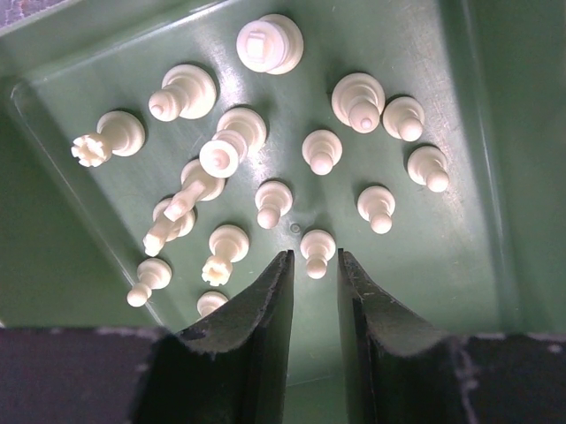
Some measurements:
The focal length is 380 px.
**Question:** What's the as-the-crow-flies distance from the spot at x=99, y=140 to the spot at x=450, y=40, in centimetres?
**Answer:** It's about 12.9 centimeters.

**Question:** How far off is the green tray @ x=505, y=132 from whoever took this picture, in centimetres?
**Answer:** I'd estimate 13.2 centimeters.

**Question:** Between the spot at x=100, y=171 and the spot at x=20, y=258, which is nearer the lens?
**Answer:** I'd say the spot at x=20, y=258.

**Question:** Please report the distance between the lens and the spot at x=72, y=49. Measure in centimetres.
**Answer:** Around 14.9 centimeters.

